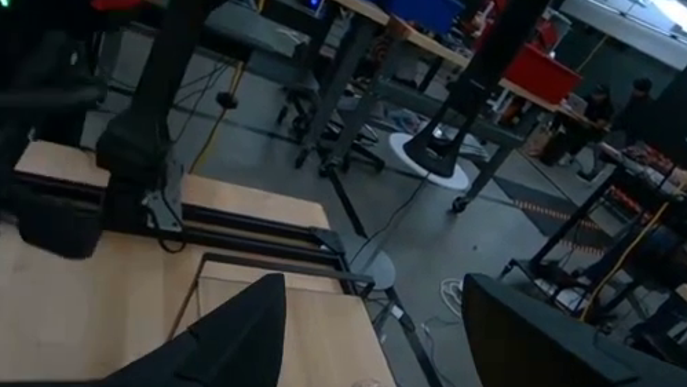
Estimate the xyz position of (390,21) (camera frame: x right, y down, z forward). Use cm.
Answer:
(24.5, -91.2, 243.5)

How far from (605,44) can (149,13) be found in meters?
5.691

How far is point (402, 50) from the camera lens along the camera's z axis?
98.63 inches

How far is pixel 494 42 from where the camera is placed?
5.520ft

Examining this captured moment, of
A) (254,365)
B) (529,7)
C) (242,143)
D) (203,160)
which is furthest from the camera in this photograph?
(242,143)

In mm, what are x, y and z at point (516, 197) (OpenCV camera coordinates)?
(1575, 41, 4130)

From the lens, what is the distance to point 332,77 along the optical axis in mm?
2659

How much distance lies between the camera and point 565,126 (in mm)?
5574

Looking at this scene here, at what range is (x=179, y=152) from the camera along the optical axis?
7.578ft

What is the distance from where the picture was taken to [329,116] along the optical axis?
2.703 m

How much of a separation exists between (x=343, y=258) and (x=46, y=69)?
0.592 meters

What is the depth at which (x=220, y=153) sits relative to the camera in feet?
8.178

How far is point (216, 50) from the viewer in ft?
3.148

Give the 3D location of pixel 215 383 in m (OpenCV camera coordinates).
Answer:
(-0.017, 0.026, 0.058)

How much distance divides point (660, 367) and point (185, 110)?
111.24 inches

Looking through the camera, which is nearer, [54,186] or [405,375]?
[54,186]

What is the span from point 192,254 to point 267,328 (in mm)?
624

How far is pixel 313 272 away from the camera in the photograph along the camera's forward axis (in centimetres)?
74.5

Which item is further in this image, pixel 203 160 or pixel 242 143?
pixel 242 143

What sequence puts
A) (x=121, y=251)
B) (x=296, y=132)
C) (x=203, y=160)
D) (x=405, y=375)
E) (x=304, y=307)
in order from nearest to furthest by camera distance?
(x=304, y=307) < (x=121, y=251) < (x=405, y=375) < (x=203, y=160) < (x=296, y=132)

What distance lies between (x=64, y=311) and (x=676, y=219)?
257.6 centimetres

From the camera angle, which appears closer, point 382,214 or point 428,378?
point 428,378

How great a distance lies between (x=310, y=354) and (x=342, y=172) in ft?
8.386
